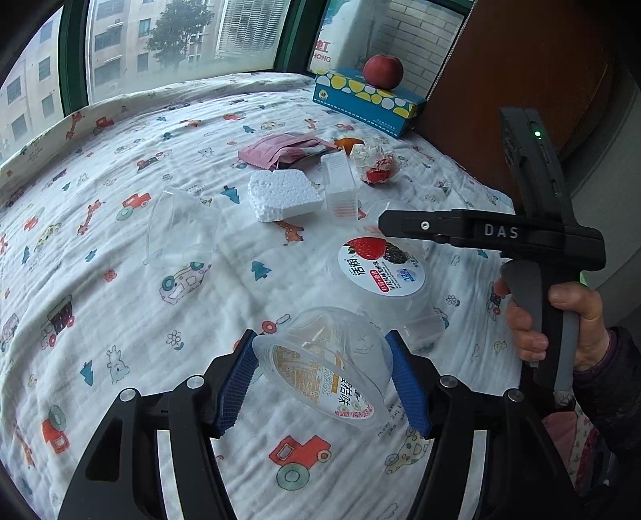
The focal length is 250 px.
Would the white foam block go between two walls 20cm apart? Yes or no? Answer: Yes.
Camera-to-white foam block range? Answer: 22.0cm.
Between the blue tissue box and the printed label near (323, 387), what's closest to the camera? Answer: The printed label.
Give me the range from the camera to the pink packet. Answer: 26.7cm.
